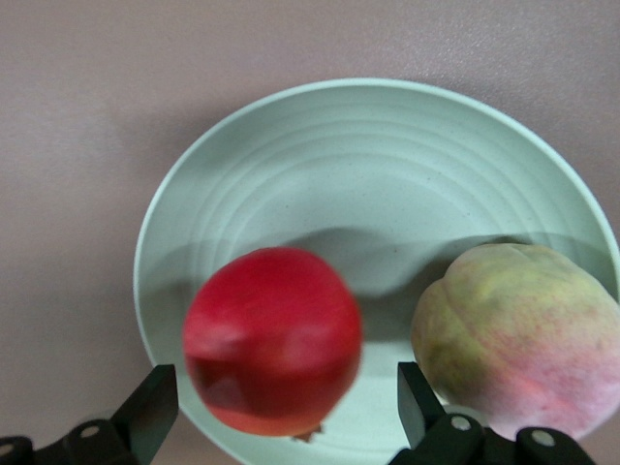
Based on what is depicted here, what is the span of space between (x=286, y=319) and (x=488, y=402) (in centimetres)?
7.7

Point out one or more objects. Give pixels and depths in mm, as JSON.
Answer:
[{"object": "peach", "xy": [517, 335], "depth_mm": 127}, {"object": "pale green plate", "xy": [368, 165], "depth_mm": 172}, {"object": "round red fruit", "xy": [274, 337], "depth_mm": 134}]

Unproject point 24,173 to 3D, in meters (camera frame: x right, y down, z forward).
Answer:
(-0.166, -0.035, 0.214)

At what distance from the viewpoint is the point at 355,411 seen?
217 millimetres

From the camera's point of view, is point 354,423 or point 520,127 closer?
point 520,127

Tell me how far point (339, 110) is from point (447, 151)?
50mm

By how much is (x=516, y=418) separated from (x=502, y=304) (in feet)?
0.126

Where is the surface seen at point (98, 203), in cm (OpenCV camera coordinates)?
(-12.2, -1.7, 21.2)

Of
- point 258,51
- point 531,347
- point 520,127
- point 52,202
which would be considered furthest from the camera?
point 52,202

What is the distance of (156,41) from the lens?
0.177 metres

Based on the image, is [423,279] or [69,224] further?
[69,224]

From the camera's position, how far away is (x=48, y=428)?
0.930 ft

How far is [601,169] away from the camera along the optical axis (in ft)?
0.526

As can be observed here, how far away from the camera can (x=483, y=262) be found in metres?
0.152

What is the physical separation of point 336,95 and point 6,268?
0.781 ft

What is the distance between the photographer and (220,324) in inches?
5.44

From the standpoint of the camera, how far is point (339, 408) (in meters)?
0.220

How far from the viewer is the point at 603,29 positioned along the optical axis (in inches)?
5.71
